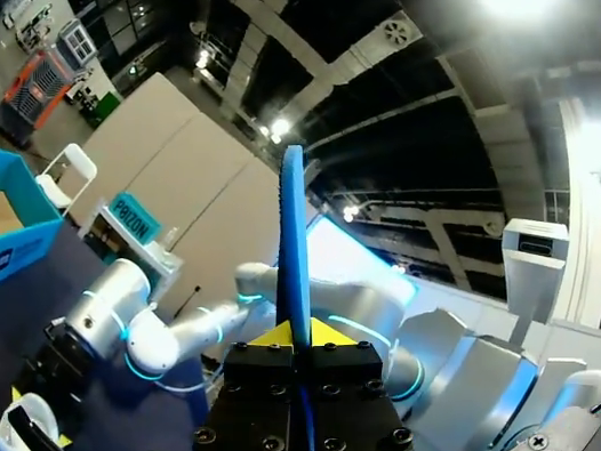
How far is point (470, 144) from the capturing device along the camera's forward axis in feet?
13.558

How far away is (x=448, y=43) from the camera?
290.6 centimetres

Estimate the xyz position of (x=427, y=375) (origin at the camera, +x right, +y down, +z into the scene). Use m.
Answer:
(0.293, 0.345, 0.422)

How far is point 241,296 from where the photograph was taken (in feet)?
2.179

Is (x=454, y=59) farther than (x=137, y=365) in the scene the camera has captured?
Yes

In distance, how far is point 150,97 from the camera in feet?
6.078

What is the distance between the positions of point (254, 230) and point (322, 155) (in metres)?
5.667

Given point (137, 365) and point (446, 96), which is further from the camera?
point (446, 96)

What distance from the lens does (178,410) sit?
41.9cm

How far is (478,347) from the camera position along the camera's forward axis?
0.323 meters

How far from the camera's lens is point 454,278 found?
7085mm

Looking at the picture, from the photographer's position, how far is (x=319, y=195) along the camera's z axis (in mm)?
8432

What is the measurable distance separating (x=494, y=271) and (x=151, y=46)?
1283.5 centimetres

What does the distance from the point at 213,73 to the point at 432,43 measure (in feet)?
21.320

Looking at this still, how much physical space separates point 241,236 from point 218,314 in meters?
1.582

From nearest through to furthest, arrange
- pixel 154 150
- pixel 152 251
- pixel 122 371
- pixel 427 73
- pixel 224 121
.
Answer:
pixel 122 371
pixel 152 251
pixel 154 150
pixel 427 73
pixel 224 121

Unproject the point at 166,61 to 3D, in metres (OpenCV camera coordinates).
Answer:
(-4.571, -5.580, 5.830)

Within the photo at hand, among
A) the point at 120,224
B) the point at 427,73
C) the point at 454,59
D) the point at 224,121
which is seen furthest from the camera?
the point at 224,121

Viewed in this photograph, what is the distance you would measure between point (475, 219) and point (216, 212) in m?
6.134

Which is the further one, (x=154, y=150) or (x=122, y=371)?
(x=154, y=150)

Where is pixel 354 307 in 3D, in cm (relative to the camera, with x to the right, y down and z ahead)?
(8.7, 13.3, 36.8)

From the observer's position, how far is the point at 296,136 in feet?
23.167

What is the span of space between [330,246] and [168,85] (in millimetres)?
2296
